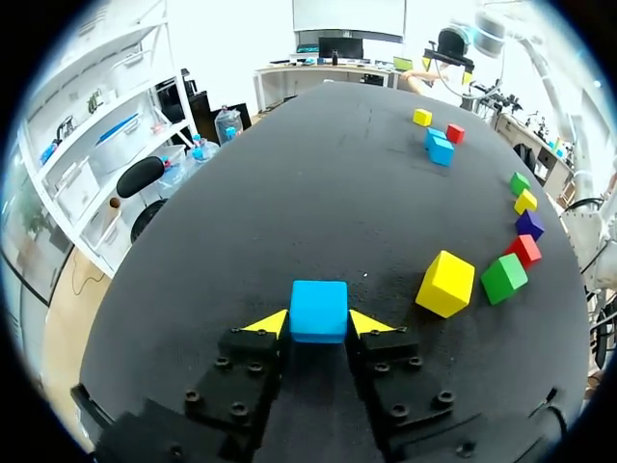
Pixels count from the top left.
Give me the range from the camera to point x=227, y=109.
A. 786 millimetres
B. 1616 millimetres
B
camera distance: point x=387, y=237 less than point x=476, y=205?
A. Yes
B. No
A
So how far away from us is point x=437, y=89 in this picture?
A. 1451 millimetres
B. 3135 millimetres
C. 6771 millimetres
A
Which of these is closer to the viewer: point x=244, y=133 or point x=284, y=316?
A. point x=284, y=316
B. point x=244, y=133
A
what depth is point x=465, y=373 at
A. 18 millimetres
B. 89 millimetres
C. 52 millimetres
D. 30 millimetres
B
